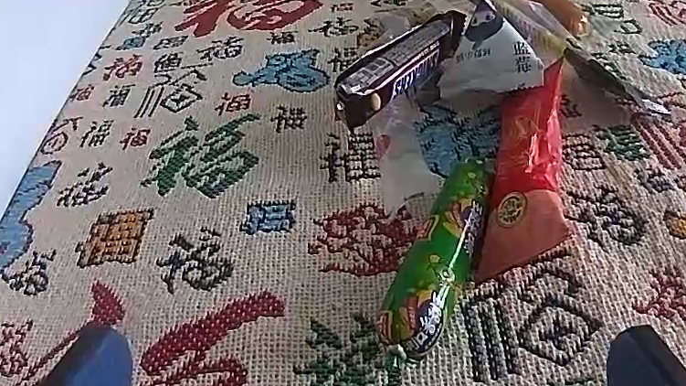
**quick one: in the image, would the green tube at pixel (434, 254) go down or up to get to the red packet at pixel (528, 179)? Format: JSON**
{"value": "up"}

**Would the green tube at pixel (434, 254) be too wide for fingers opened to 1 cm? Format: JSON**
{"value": true}

